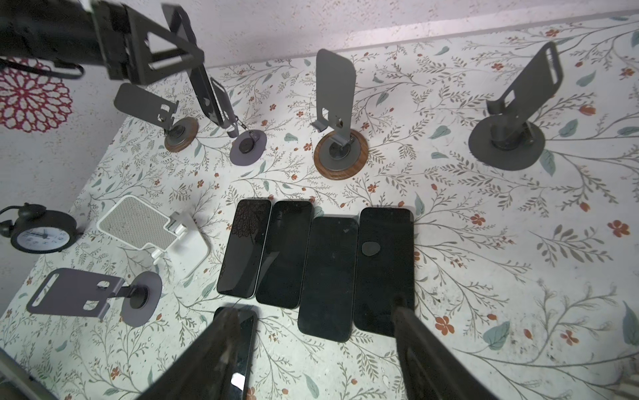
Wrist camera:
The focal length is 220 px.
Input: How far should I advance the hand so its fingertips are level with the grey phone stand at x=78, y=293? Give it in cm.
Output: approximately 16.5cm
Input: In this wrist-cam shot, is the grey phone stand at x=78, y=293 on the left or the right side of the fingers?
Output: left
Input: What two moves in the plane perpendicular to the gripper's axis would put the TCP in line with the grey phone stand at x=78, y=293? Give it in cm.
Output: left: 33.8cm and down: 17.4cm
